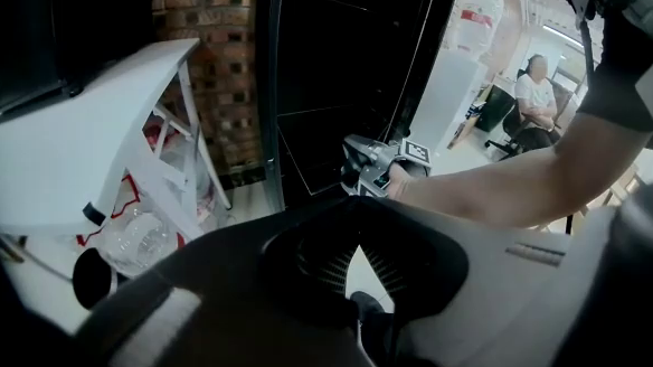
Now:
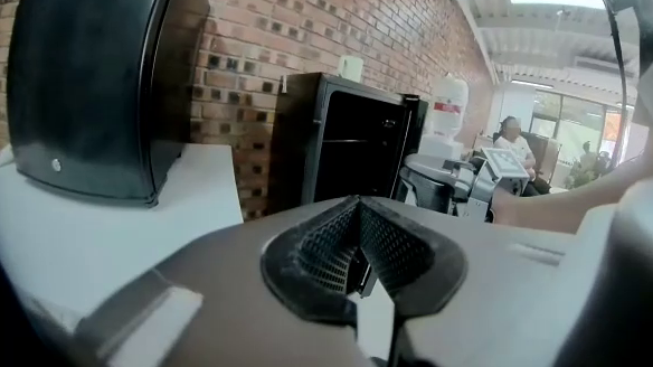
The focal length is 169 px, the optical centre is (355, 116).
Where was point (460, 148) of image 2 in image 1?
[483, 73]
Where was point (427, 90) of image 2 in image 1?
out of view
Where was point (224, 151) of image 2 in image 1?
[188, 42]
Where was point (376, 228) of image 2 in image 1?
on the gripper
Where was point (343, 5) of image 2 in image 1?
out of view
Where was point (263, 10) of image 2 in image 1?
out of view
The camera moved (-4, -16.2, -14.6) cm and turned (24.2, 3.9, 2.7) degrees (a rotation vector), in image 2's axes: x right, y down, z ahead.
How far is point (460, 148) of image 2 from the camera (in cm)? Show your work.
Match in image 1: (483, 73)
Lens distortion: too large to triangulate
Estimated depth ≈ 115.9 cm
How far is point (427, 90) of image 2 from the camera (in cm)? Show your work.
Match in image 1: out of view, so can't triangulate
Estimated depth ≈ 148.5 cm
